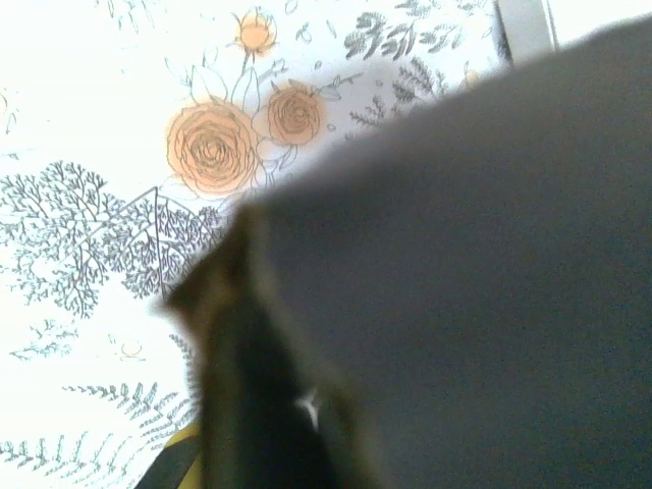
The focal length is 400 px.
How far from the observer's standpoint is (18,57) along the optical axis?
0.137 m

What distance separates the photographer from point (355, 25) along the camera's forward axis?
0.197m

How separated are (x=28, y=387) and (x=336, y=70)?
0.621ft

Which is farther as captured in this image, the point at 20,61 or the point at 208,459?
the point at 20,61

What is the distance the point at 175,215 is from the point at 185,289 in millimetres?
33

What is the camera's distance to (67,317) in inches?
6.03

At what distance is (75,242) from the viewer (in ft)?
0.497

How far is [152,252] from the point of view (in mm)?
165

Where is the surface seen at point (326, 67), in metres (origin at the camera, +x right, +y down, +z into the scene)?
(-0.001, -0.086, 0.193)

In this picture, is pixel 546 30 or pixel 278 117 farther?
pixel 546 30

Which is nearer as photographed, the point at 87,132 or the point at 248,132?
the point at 87,132

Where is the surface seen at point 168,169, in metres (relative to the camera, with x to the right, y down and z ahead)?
(-0.067, -0.031, 0.164)

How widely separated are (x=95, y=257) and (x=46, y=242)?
0.017m

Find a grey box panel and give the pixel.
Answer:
(469, 285)

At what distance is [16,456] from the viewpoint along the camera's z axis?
0.151 meters

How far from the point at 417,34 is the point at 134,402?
0.755 ft

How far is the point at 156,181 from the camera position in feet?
0.533

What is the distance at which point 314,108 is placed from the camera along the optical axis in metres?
0.192
